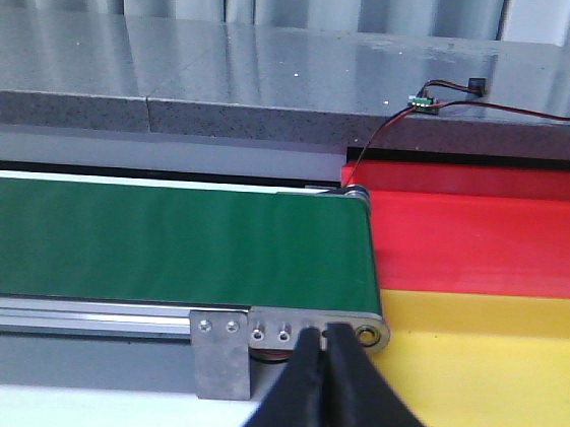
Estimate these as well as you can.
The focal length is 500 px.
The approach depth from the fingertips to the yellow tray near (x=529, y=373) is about 8 inches.
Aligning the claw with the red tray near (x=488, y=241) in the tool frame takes 6 inches right and 5 inches down.
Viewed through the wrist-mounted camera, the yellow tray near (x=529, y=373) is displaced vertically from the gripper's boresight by 6 inches down.
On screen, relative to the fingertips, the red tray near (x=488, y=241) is higher.
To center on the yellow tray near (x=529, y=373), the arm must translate right.
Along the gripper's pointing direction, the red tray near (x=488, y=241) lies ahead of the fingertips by 14 inches.
